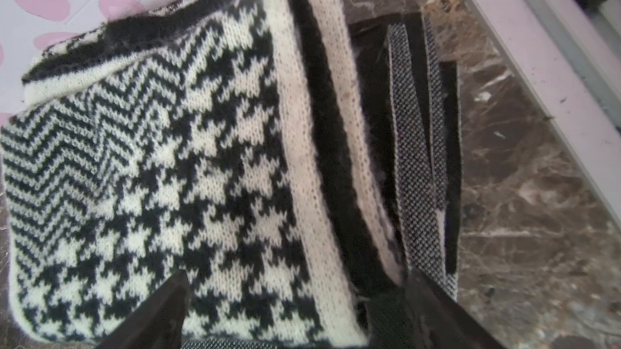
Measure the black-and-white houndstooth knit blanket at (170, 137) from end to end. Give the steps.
Physical size ≈ 17.8 cm
Endpoints: (142, 16), (218, 336)
Apparent size = √((218 - 142)² + (336 - 16)²) = 329 px
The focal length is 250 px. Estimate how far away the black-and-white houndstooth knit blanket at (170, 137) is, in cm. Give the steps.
Depth = focal length × physical size / apparent size = 250 × 17.8 / 329 = 13.5 cm
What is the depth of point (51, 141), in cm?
15.8
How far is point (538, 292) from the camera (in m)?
0.121
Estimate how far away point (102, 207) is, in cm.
14.9
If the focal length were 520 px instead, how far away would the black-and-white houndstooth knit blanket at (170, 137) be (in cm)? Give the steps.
Depth = focal length × physical size / apparent size = 520 × 17.8 / 329 = 28.1 cm
